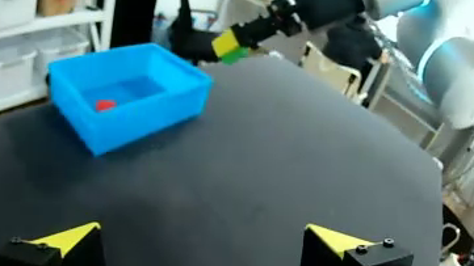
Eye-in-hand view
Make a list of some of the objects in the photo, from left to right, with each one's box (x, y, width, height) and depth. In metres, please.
1. white basket: [35, 28, 54, 44]; 1.406 m
2. blue plastic bin: [49, 43, 164, 113]; 0.471 m

